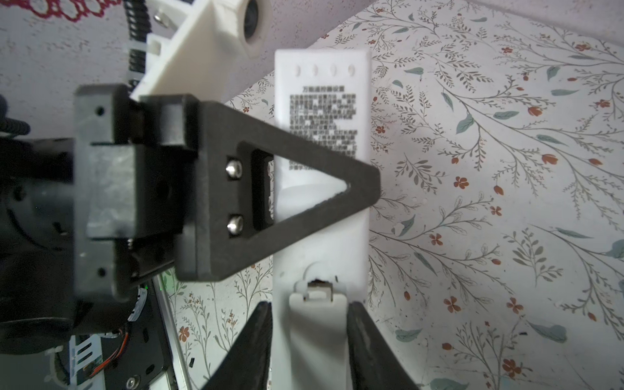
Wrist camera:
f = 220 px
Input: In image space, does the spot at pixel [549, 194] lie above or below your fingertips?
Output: above
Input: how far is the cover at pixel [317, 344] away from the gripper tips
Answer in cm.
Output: 1.1
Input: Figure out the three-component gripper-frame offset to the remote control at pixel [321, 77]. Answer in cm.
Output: right: 0.7, up: 8.5, forward: 4.7
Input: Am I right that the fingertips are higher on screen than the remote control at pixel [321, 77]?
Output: no
